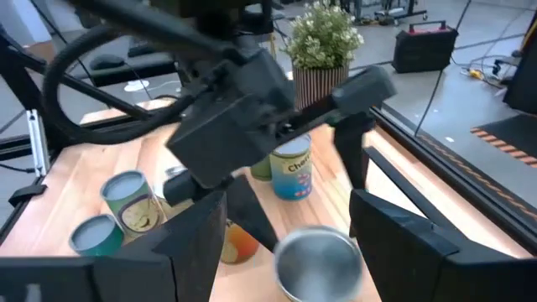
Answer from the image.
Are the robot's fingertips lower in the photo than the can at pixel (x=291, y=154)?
Yes
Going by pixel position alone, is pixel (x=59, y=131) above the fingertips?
Yes
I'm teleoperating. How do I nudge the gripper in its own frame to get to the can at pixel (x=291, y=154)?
Right by 25 mm, down by 85 mm, forward by 270 mm
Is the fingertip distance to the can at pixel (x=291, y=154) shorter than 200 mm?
No
